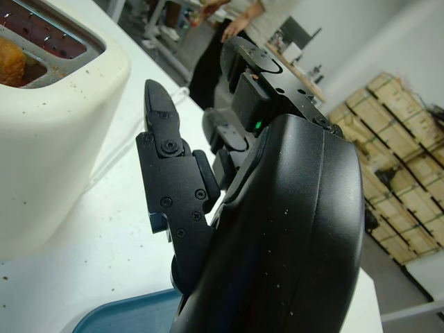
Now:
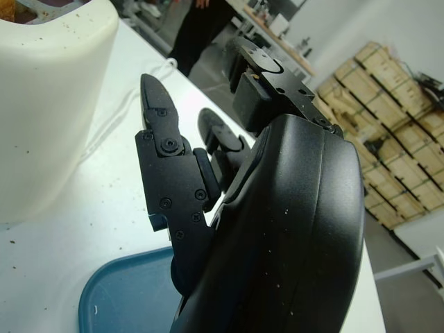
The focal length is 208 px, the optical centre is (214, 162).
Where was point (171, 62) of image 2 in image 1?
[183, 90]
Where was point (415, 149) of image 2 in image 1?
[428, 182]
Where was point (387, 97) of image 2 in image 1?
[399, 127]
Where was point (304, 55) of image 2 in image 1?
[316, 82]
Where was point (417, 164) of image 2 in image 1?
[431, 197]
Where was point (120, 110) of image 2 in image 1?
[129, 138]
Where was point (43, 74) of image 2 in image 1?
[44, 137]
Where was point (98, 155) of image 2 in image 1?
[101, 185]
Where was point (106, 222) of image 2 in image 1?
[101, 259]
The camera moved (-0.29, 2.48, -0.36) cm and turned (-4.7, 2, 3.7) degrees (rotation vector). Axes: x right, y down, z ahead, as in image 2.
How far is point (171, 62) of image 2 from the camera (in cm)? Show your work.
Match in image 1: (183, 90)
Lens distortion: small
With the camera's turn undone = (183, 90) rotated by (4.7, -2, -3.7) degrees = (169, 72)
Parallax in y = 72 − 62 = 10 px
Pixels from centre = 72 − 162 = -90 px
Depth = (focal length × move down − pixels from centre × move ahead) / parallax = (208 × 2.48 − (-90) × (-0.36)) / 10 = (515.84 − 32.4) / 10 = 483.44 / 10 = 48.3 cm
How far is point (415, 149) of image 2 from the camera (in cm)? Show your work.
Match in image 1: (428, 182)
Lens distortion: too large to triangulate
Depth by eye ≈ 205.5 cm
